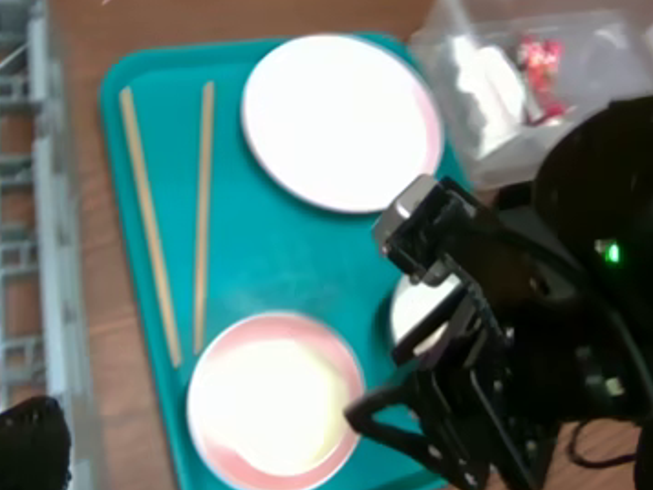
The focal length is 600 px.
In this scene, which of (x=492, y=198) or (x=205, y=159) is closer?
(x=205, y=159)

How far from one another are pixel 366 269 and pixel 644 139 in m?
0.345

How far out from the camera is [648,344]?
0.698 feet

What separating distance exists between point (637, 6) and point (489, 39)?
0.202m

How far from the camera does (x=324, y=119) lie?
0.549 m

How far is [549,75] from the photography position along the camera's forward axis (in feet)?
2.038

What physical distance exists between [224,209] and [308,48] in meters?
0.182

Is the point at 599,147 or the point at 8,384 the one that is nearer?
the point at 599,147

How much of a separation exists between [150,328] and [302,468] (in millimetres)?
148

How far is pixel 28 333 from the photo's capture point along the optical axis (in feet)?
1.391

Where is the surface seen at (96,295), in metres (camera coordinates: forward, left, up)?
(0.452, 0.171, -0.037)

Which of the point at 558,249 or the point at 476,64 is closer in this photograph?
the point at 558,249

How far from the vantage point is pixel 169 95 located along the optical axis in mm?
524

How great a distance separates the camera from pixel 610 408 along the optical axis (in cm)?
23.2

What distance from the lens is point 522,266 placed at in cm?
23.5

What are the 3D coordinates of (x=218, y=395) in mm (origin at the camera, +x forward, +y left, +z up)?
(407, 72, -101)

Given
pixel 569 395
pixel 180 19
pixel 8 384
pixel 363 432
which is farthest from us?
pixel 180 19

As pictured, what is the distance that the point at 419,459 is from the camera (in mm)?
285

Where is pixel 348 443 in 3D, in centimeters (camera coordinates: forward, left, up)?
(41.9, -1.6, -13.8)

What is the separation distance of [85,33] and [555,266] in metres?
0.478

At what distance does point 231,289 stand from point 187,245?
50 millimetres

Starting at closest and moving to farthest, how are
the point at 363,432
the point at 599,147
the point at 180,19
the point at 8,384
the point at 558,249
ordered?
the point at 599,147 → the point at 558,249 → the point at 363,432 → the point at 8,384 → the point at 180,19

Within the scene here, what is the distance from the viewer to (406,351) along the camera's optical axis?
1.135ft
